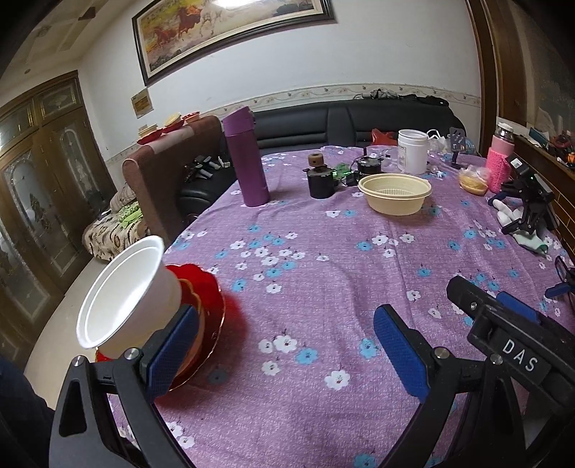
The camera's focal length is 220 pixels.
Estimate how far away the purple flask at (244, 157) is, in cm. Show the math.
Real size: about 6.3 cm
Edge pixels: (231, 160), (260, 154)
Size in the image = sqrt((260 - 231)^2 + (160 - 154)^2) = 30 px
Distance = focal length * real size / size in the image = 220 * 6.3 / 30 = 46.2 cm
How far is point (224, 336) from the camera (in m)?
0.258
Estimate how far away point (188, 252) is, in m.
0.400
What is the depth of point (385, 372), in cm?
18.6
